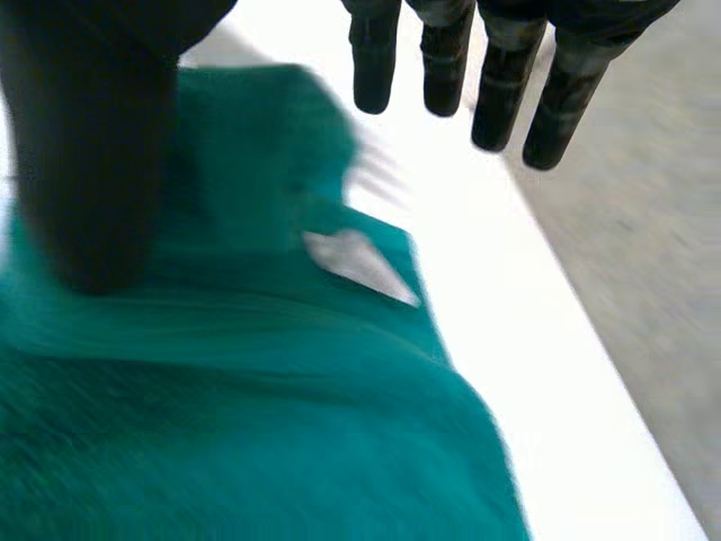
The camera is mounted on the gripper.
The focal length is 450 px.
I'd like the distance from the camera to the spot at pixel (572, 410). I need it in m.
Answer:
0.402
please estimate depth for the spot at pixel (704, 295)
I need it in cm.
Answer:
52.3
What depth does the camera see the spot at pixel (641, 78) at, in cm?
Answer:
64.1
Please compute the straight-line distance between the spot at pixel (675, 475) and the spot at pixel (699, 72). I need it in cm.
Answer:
51.3
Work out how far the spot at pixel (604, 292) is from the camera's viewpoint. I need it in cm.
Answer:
60.5
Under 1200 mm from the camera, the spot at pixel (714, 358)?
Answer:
yes
